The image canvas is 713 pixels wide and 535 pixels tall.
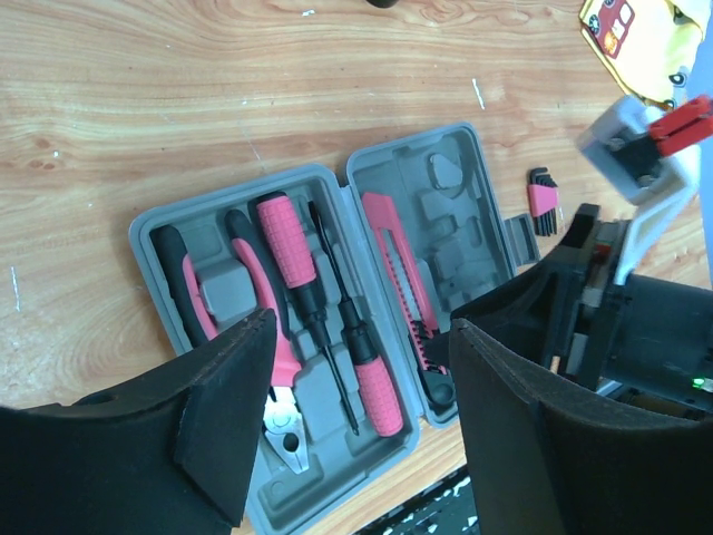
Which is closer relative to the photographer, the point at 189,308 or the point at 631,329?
the point at 631,329

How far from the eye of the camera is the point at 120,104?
23.1 cm

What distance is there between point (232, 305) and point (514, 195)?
26.6cm

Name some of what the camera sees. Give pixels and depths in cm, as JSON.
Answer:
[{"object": "pink cutter", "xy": [402, 285], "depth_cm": 29.9}]

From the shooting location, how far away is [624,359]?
0.672 ft

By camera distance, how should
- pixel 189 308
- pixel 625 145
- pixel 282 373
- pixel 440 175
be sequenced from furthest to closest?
pixel 440 175 > pixel 282 373 > pixel 189 308 > pixel 625 145

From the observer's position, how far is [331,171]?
26.9 cm

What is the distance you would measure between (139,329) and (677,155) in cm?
26.4

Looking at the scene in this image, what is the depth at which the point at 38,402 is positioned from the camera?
8.35 inches

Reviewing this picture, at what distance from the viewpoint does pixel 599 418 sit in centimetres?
6.6

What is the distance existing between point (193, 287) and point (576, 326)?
0.193 meters

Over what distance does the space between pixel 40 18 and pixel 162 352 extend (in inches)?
7.07

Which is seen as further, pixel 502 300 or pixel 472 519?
pixel 472 519

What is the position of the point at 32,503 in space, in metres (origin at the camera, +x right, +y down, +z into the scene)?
(-0.036, 0.025, 0.047)

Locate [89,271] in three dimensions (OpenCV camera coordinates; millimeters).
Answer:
(-142, 0, 223)

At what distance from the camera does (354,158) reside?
293 millimetres

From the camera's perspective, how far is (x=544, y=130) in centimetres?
40.6

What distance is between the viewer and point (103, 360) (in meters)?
0.226
